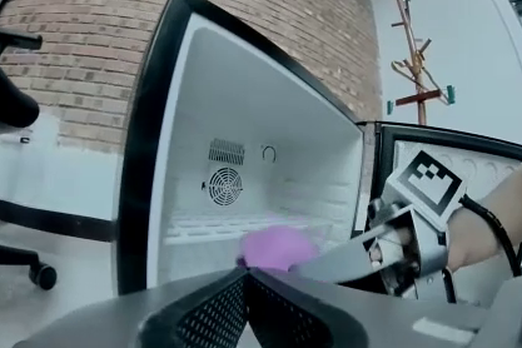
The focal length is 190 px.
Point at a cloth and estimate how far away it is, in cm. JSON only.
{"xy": [279, 245], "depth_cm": 19.9}
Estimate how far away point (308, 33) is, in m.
0.984
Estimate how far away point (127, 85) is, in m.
0.667
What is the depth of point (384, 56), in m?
1.249
